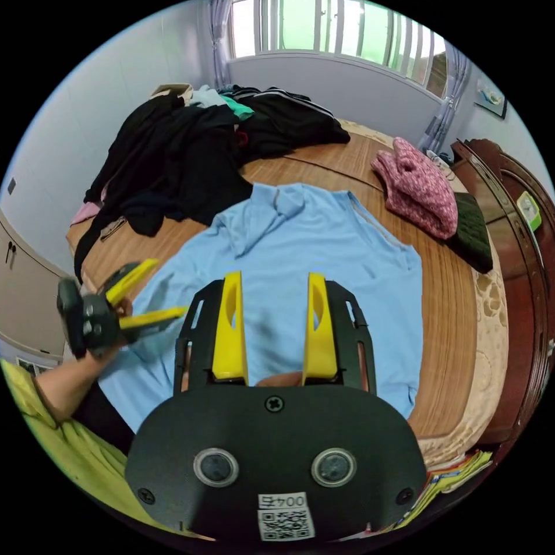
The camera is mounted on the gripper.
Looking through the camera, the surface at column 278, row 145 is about 510 mm away.
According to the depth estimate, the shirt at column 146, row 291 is 323 mm from the camera.
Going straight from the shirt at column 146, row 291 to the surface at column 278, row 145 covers 665 mm.
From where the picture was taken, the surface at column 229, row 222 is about 384 mm away.
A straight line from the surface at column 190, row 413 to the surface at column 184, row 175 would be 556 mm long.
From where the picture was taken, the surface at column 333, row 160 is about 540 mm away.
